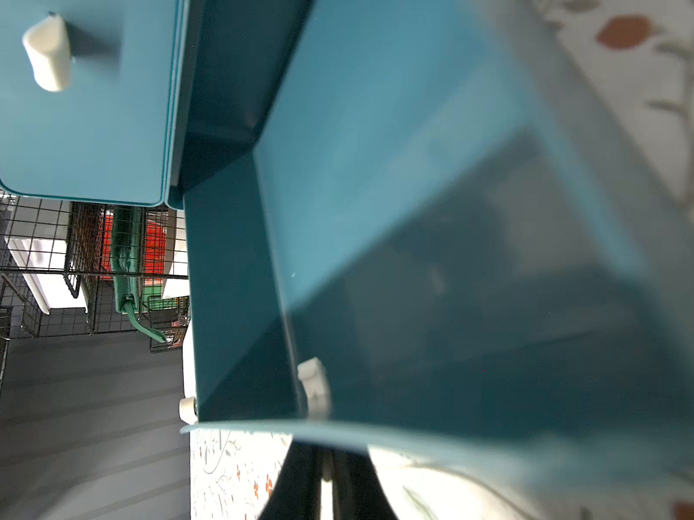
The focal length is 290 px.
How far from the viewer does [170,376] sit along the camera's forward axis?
59.8 cm

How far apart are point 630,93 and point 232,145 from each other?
19.7cm

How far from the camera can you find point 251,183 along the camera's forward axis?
0.647 ft

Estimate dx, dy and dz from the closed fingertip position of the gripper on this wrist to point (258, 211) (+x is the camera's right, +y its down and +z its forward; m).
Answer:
(-0.055, -0.080, 0.098)

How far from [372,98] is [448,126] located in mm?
35

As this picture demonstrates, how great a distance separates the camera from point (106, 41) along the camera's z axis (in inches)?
3.92

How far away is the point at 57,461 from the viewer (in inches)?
18.36

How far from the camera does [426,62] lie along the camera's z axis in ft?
0.25

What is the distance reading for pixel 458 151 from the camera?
0.07 metres

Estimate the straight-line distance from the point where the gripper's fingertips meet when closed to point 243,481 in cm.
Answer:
26.1

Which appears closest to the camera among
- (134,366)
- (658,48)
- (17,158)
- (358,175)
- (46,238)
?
(658,48)

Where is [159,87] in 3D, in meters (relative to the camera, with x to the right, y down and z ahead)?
(-0.080, -0.069, 0.119)

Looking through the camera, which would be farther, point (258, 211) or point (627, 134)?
point (258, 211)

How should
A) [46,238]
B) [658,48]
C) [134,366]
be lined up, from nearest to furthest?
[658,48] → [46,238] → [134,366]

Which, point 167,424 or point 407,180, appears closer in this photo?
point 407,180

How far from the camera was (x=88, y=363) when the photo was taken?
0.52 meters

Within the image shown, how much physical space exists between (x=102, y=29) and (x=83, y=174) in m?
0.08

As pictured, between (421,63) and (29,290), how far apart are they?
50.7 centimetres

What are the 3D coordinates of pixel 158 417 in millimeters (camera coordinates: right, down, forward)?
(-378, 294, 567)

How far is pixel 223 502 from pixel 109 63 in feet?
1.37

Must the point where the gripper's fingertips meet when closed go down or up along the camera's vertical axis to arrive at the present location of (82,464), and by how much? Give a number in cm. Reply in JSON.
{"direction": "down", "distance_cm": 28.1}

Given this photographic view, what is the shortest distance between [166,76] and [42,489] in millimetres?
676

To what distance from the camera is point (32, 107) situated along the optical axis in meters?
0.11

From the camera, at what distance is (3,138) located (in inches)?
4.59

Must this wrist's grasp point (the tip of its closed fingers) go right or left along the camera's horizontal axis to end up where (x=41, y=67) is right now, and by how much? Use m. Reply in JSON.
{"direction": "left", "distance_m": 0.093}

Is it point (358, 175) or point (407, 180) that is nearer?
point (407, 180)

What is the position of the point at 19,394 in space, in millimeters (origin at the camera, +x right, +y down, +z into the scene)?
(-546, 209, 459)
